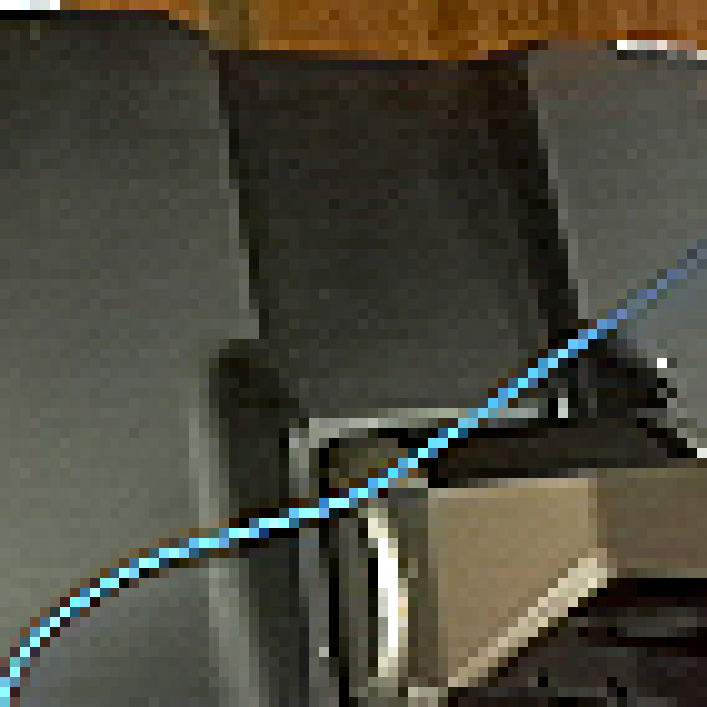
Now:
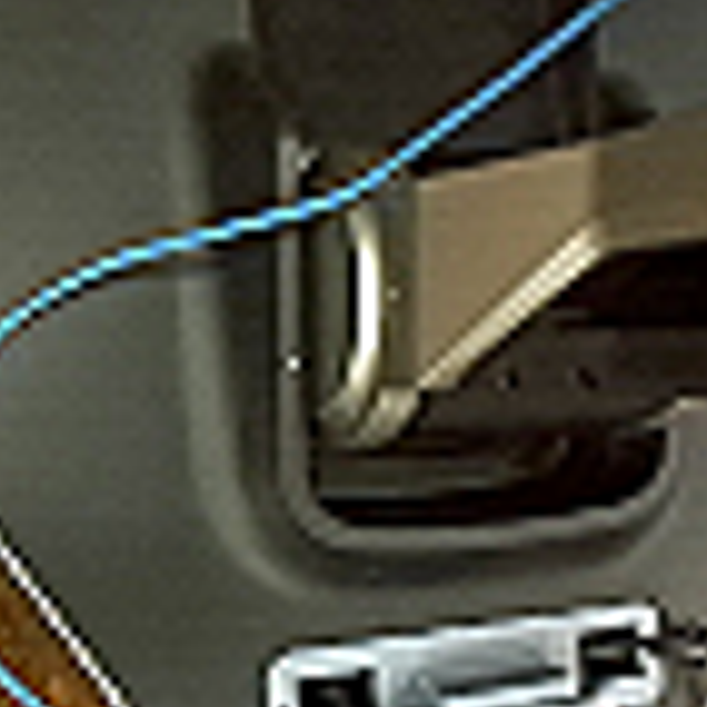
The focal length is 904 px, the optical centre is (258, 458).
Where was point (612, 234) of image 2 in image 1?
[619, 561]
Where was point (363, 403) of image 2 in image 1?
[395, 689]
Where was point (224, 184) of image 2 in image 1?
[243, 475]
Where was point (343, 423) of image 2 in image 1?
[380, 702]
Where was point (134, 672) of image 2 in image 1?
out of view
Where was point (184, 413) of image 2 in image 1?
[216, 703]
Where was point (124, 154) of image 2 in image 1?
[147, 455]
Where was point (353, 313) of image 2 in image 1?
[376, 602]
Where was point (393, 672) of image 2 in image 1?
out of view
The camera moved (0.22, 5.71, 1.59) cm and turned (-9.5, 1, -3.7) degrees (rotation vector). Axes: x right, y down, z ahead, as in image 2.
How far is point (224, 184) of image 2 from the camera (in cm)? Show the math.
Match in image 1: (243, 475)
Lens distortion: small
With the camera's turn undone = (243, 475) rotated by (9.5, -1, 3.7) degrees = (231, 323)
Parallax in y = 323 − 184 = 139 px
Pixels from centre = 323 − 458 = -135 px
Depth = (focal length × move down − pixels from centre × move ahead) / parallax = (904 × 5.71 − (-135) × 1.59) / 139 = (5161.84 − (-214.65)) / 139 = 5376.49 / 139 = 38.7 cm
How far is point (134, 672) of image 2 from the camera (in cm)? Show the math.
Match in image 1: out of view, so can't triangulate
Depth ≈ 38.4 cm
